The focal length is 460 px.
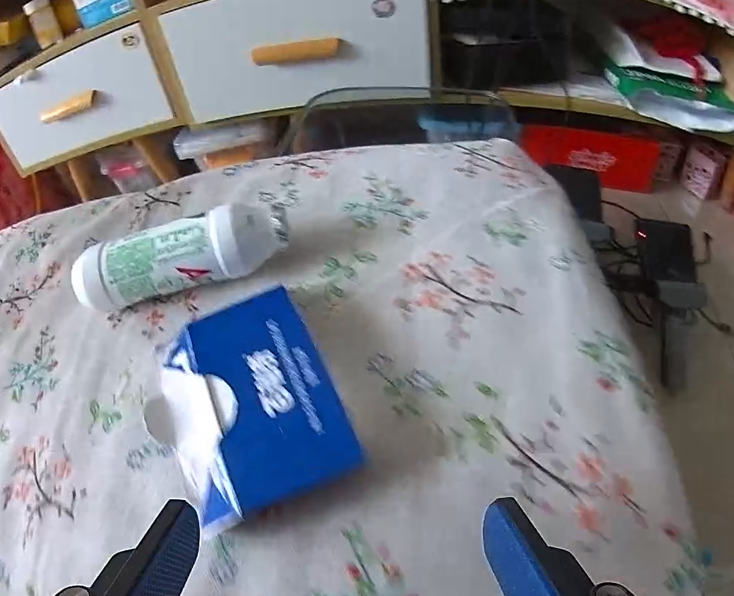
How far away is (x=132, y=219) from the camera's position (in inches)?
10.73

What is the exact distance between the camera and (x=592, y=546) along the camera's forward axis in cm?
12.7

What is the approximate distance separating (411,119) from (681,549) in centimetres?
72.9

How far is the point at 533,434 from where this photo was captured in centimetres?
15.8

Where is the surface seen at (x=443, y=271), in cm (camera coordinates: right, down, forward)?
(3.6, -1.3, 21.5)

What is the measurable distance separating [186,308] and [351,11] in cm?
50.4

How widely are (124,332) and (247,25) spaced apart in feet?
1.69

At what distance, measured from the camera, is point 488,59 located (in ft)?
1.89

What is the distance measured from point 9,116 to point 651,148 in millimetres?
1153

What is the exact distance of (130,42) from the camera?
538 millimetres

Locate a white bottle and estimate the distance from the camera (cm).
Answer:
[185, 255], 20.3 cm

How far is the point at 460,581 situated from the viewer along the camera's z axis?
126 millimetres

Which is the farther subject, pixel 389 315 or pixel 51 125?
pixel 51 125

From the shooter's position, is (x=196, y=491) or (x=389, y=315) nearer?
(x=196, y=491)

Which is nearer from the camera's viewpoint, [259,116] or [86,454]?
[86,454]

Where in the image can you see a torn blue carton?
(265, 405)

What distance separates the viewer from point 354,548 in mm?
137

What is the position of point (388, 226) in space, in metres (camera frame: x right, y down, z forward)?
(0.012, -0.038, 0.240)

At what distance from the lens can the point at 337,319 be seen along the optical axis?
20.2cm
